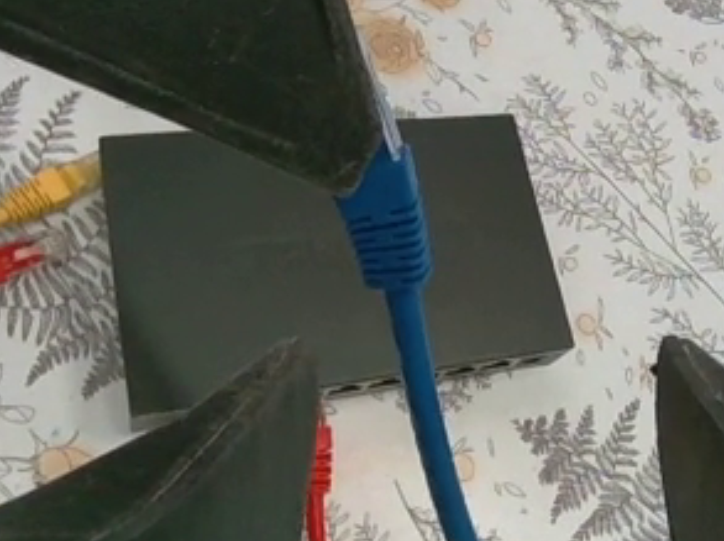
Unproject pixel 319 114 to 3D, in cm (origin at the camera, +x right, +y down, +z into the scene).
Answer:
(-0.6, -2.2, 14.1)

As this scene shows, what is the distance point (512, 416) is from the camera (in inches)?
14.65

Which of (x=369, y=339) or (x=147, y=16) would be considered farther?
(x=369, y=339)

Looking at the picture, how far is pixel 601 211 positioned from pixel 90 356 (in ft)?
0.695

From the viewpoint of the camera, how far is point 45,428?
1.133 ft

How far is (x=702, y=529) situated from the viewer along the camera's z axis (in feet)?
0.367

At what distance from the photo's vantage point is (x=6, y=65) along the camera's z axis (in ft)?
1.276

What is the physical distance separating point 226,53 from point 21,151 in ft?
0.882

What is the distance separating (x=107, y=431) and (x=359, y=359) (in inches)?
3.52

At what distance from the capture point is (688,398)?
12.0 centimetres

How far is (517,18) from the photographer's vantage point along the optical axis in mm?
437

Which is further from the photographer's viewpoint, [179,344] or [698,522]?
[179,344]

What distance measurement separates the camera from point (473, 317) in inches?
13.96

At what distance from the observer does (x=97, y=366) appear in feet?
1.166

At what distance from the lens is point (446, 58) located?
42.3 centimetres

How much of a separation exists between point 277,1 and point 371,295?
22.2 cm

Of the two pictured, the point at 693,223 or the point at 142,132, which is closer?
the point at 142,132

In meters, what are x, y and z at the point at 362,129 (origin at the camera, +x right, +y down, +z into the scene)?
(0.000, -0.021, 0.145)

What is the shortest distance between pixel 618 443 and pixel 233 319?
0.157 metres

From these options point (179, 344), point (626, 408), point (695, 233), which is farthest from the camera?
point (695, 233)

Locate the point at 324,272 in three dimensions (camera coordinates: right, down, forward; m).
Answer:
(-0.012, 0.001, 0.349)

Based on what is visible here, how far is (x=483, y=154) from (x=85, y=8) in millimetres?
270

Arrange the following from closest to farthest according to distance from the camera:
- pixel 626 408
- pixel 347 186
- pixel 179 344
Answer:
pixel 347 186
pixel 179 344
pixel 626 408
